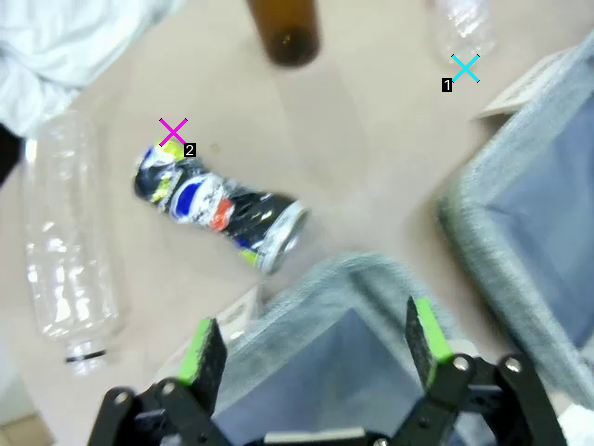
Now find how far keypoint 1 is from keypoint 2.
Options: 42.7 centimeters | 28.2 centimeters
28.2 centimeters
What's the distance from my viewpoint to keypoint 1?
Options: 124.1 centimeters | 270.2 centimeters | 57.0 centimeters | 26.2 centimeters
26.2 centimeters
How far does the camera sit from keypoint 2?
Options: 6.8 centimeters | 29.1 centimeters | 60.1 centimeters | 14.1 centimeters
29.1 centimeters
